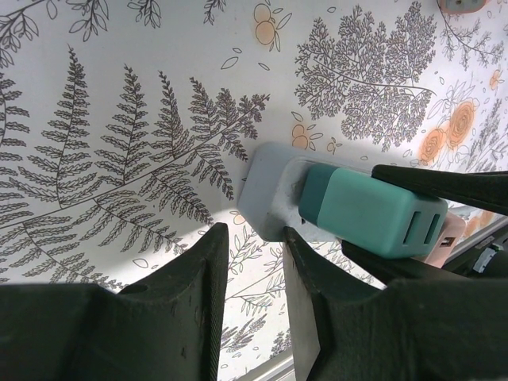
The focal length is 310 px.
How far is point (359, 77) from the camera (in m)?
0.179
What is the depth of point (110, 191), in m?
0.126
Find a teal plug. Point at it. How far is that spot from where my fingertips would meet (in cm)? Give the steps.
Where the fingertips would meet: pixel (253, 230), depth ≈ 14.9 cm
Teal plug: pixel (394, 222), depth ≈ 10.6 cm
Ahead = object depth - fingertip depth = 10.6 - 14.9 = -4.3 cm
Right of the fingertips ≈ 4.8 cm
Down from the fingertips ≈ -0.8 cm
Straight-line distance = √(ahead² + right² + down²) = √((-4.3)² + 4.8² + (-0.8)²) = 6.5 cm
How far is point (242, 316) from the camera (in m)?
0.197
